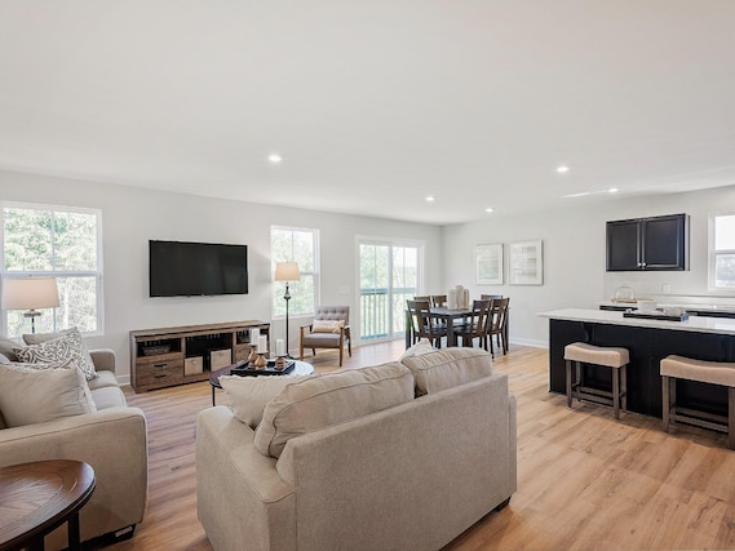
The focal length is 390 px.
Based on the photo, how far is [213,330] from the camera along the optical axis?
4.90 m

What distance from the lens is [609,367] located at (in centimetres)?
385

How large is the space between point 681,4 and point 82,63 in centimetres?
276

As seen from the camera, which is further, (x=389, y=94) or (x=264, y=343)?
(x=264, y=343)

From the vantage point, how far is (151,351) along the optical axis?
4.52 meters

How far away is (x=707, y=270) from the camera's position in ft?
16.7

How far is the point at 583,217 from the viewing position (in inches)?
248

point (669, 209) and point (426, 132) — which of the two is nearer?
point (426, 132)

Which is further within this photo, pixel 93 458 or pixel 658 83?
pixel 658 83

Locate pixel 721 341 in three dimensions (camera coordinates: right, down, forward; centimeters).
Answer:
(286, 53, 319)

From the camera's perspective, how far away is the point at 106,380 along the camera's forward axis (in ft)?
10.4

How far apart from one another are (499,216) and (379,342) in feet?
10.6

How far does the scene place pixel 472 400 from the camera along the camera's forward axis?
1939 mm

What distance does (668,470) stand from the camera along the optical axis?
2593 mm

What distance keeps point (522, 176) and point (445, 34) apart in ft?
9.46

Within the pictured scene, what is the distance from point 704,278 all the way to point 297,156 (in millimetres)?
5332

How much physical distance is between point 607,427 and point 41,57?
14.9ft

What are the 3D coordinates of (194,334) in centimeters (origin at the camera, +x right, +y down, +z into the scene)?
(-208, 71, 474)

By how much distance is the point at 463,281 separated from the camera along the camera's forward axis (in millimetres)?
8105

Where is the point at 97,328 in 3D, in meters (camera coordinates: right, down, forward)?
(-3.10, 0.61, 4.53)

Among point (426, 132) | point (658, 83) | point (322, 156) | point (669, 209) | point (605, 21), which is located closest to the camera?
point (605, 21)

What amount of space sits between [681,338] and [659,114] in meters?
1.93

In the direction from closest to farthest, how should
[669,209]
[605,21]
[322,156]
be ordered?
1. [605,21]
2. [322,156]
3. [669,209]
